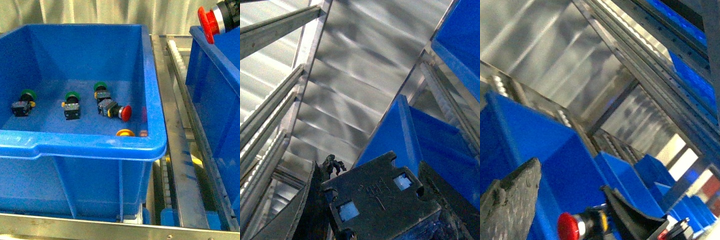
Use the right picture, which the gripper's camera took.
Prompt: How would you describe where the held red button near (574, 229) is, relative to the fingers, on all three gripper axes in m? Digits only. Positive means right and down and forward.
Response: -0.059, 0.193, 0.105

